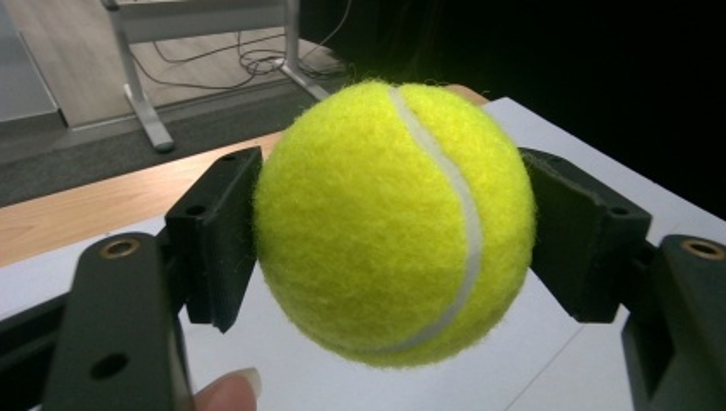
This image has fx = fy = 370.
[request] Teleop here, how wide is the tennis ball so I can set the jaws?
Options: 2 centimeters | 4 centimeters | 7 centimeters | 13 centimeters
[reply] 7 centimeters
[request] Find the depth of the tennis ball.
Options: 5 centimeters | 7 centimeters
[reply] 7 centimeters
